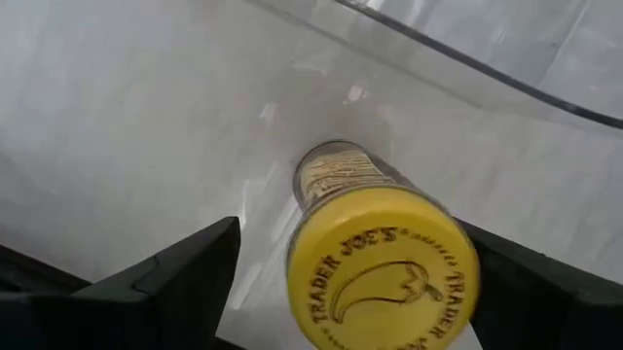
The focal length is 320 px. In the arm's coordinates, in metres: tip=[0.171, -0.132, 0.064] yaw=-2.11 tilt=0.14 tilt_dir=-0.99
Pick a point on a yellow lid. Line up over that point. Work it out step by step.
Yellow lid: at (384, 263)
Spot straight below the gripper: (342, 232)
Error right in the image ≈ 0.005 m
Error up in the image ≈ 0.005 m (as if seen from straight overhead; perspective puts the point's pixel below the landing spot)
Image right, in the arm's axes = (cos(yaw), sin(yaw)) = (cos(-2.11), sin(-2.11)) = (-0.513, -0.858)
Image up, in the arm's axes = (-sin(yaw), cos(yaw)) = (0.858, -0.513)
Move = error right * image right + error up * image up = 0.005 * (-0.513, -0.858) + 0.005 * (0.858, -0.513) = (0.002, -0.007) m
New position = tip + move = (0.171, -0.132) + (0.002, -0.007) = (0.173, -0.139) m
Distance to move = sqrt(0.002^2 + (-0.007)^2) = 0.007 m
Lined up before moving (within 0.02 m)? 0.007 < 0.02, so yes
